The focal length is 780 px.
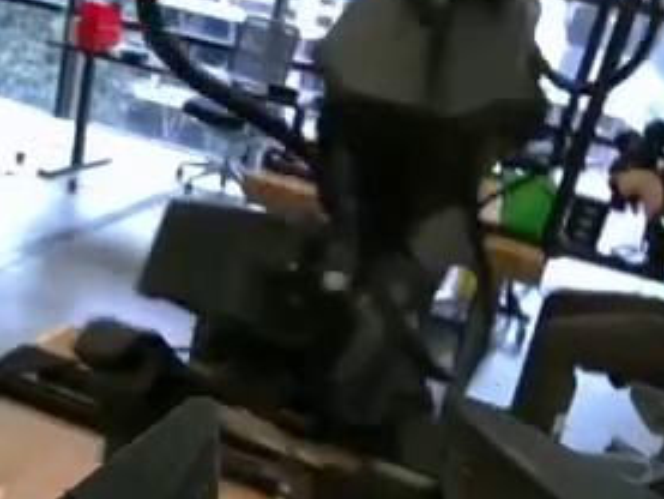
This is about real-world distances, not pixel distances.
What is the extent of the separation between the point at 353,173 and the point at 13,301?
2.974 meters

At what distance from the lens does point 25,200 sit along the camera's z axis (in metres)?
4.087

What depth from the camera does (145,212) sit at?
442.1 cm

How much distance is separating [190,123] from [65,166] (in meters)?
0.829

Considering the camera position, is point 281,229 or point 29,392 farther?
point 29,392

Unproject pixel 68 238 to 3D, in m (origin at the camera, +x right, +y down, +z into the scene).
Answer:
(-1.294, -0.053, 3.716)

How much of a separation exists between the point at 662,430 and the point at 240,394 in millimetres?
2135

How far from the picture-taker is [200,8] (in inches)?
186.02

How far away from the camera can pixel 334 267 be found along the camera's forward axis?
234mm

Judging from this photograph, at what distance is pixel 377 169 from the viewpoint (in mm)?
245

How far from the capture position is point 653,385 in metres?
2.150

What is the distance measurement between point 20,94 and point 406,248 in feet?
17.730

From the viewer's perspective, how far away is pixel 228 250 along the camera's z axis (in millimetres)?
226

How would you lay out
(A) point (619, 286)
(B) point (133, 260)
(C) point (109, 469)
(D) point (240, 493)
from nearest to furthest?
(C) point (109, 469)
(D) point (240, 493)
(A) point (619, 286)
(B) point (133, 260)

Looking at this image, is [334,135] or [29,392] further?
[29,392]

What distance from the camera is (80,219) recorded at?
4.008 m

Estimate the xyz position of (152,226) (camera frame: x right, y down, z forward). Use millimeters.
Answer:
(-972, -121, 4124)

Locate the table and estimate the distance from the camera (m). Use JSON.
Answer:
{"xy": [593, 279], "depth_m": 2.384}
